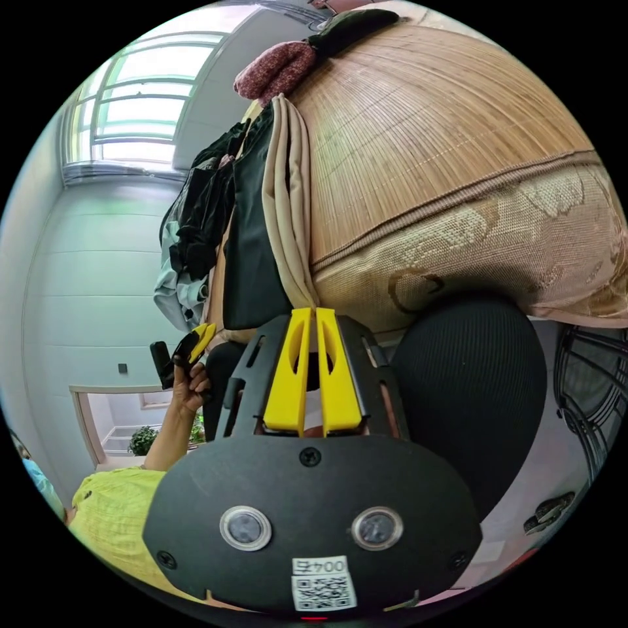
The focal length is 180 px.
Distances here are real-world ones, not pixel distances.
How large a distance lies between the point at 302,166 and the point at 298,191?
0.056 m

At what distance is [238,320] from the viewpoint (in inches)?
13.49

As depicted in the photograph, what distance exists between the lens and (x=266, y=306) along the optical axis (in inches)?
10.12

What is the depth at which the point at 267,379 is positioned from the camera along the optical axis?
0.073m

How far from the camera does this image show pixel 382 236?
4.78 inches

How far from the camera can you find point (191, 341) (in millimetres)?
332

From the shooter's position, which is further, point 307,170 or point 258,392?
point 307,170

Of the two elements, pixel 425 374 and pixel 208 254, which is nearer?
pixel 425 374

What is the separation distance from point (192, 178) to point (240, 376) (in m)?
0.914

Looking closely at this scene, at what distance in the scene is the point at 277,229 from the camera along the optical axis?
17.9cm

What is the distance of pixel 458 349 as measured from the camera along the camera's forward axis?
0.293ft

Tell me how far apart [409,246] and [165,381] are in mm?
524

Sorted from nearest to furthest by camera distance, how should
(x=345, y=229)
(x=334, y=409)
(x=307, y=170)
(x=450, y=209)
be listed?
(x=334, y=409) → (x=450, y=209) → (x=345, y=229) → (x=307, y=170)

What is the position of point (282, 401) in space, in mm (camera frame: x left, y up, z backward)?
(12, -32, -66)

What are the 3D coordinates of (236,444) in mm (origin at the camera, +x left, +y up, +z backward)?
(25, -40, -46)

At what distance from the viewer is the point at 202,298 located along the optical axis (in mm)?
671

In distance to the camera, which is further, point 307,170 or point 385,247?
point 307,170

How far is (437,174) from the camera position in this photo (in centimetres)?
8.4

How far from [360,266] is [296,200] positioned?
0.378 feet

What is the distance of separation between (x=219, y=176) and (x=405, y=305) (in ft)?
2.531

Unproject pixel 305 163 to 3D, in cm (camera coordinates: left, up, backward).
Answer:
(1.2, 21.0, -19.5)

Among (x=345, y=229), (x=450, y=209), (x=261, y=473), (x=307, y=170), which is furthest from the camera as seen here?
(x=307, y=170)

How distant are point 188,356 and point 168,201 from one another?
2.665 m
